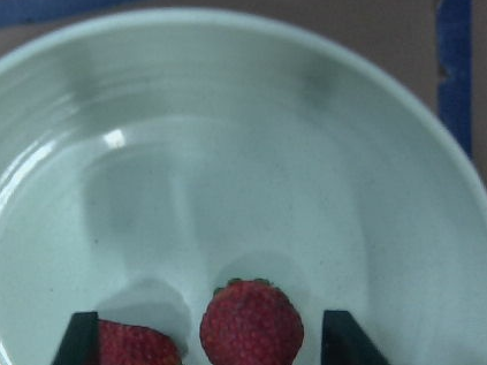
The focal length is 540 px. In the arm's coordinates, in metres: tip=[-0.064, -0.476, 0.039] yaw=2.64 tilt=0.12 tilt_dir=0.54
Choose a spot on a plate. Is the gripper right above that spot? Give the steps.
Plate: at (144, 158)
Going straight down, the gripper lands at: (211, 315)
Gap right in the image ≈ -0.021 m
Gap up in the image ≈ 0.049 m
Image right, in the arm's axes = (cos(yaw), sin(yaw)) = (cos(2.64), sin(2.64)) = (-0.877, 0.481)
Image up, in the arm's axes = (-sin(yaw), cos(yaw)) = (-0.481, -0.877)
Move = gap right · image right + gap up · image up = -0.021 · (-0.877, 0.481) + 0.049 · (-0.481, -0.877) = (-0.005, -0.053) m
Target = tip + move = (-0.064, -0.476) + (-0.005, -0.053) = (-0.069, -0.529) m
Length of the move = √((-0.005)² + (-0.053)²) = 0.053 m
Lined up (within 0.02 m)? 0.053 ≥ 0.02, so no
